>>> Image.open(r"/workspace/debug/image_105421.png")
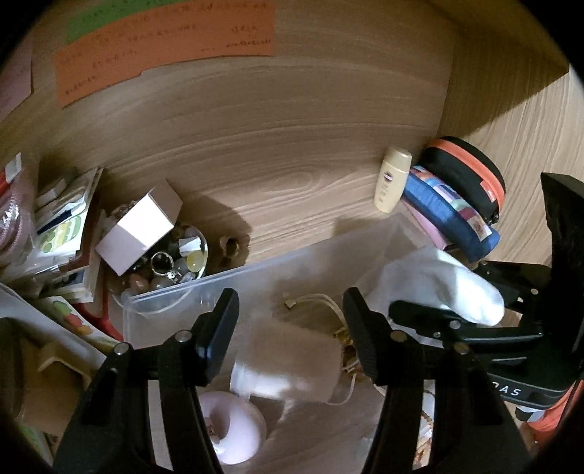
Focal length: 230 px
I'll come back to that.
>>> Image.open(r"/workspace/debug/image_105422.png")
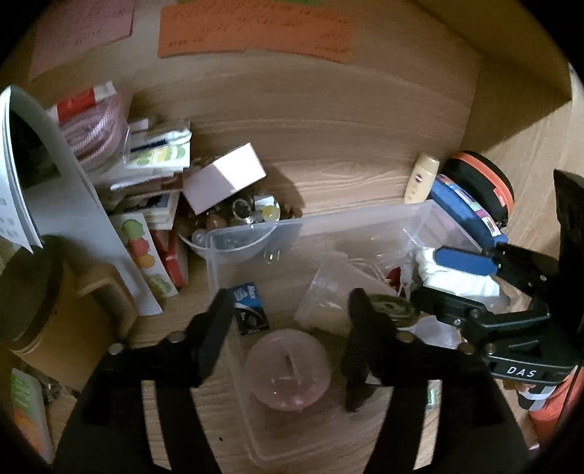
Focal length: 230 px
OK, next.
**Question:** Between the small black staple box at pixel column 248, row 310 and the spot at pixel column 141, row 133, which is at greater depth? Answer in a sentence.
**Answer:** It's the small black staple box at pixel column 248, row 310.

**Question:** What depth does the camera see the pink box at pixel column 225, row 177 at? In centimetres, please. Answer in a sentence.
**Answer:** Its depth is about 17.9cm.

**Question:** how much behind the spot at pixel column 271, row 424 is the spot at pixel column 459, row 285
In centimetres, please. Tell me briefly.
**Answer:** Roughly 2.8cm.

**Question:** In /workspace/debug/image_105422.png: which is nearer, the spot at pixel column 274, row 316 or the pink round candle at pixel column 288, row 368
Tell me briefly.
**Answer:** The pink round candle at pixel column 288, row 368.

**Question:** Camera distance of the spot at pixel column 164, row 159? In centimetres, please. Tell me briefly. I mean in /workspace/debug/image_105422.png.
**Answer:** Somewhere near 12.8cm.

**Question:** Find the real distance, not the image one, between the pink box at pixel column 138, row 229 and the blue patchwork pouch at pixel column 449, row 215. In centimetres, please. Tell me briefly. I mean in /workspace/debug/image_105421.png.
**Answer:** About 33.9cm.

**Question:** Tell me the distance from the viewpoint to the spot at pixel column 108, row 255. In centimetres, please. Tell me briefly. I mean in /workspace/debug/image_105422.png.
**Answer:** About 11.9cm from the camera.

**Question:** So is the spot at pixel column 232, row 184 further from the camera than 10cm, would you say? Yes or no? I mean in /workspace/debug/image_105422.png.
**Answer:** yes

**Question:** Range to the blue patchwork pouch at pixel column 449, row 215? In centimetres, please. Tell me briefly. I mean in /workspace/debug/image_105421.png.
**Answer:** Roughly 24.3cm.

